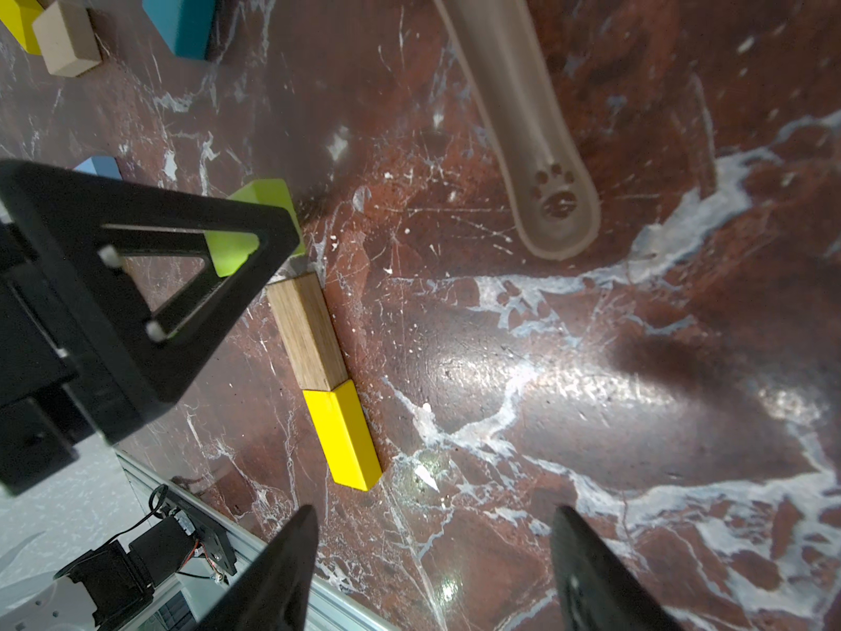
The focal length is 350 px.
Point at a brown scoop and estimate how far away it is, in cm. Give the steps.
Location: (509, 103)
Edges: (488, 134), (559, 108)
Size in the image = √((559 - 488)² + (134 - 108)²) = 76 px
Actual size ≈ 1.9 cm
Distance from the camera = focal length · actual size / size in the image = 350 · 1.9 / 76 = 8.8 cm
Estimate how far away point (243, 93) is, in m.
0.178
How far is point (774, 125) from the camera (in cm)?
8.4
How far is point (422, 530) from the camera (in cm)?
21.4
